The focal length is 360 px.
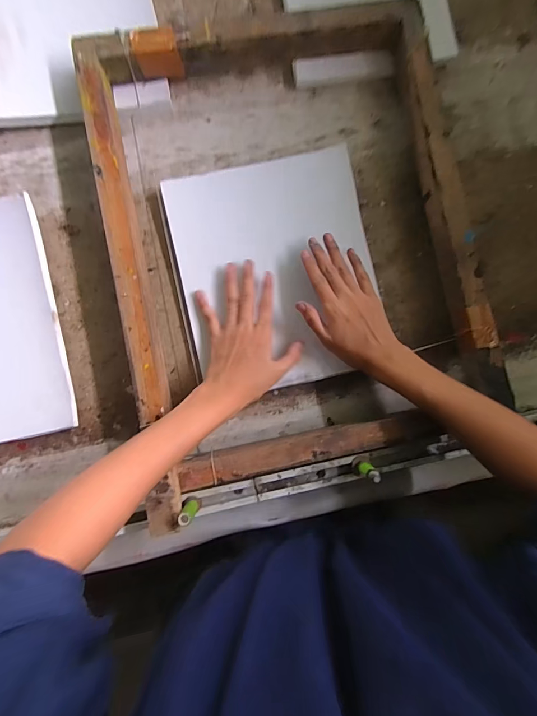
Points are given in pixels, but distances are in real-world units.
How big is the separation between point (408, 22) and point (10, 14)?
463 mm

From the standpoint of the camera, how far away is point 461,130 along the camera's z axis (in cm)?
46.2

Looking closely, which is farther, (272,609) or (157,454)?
(157,454)

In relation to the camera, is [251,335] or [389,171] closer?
[251,335]

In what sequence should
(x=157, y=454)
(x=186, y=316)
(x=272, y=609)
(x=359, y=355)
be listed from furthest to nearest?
1. (x=186, y=316)
2. (x=359, y=355)
3. (x=157, y=454)
4. (x=272, y=609)

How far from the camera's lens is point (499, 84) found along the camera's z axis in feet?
1.524

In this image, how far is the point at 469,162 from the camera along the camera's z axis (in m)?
0.460

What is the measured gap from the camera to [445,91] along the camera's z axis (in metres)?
0.465

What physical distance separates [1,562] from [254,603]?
168 mm

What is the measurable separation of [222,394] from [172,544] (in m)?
0.203

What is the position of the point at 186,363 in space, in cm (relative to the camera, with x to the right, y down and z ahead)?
(-9.7, 0.7, 44.0)

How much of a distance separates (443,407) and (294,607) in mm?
231

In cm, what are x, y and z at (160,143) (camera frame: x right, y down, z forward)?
(-13.1, -26.3, 45.1)

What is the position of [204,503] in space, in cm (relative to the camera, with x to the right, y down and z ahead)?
(-7.0, 16.2, 40.7)

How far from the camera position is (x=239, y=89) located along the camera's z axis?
1.503 feet

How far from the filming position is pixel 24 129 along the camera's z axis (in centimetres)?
44.7

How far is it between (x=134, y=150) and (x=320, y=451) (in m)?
0.424

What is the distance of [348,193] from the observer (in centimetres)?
43.2

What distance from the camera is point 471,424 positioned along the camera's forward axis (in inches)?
13.09

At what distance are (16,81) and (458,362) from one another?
2.025 ft

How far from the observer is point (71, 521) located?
0.275 m

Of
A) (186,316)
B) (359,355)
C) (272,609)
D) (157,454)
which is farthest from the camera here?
(186,316)

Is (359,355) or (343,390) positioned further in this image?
(343,390)
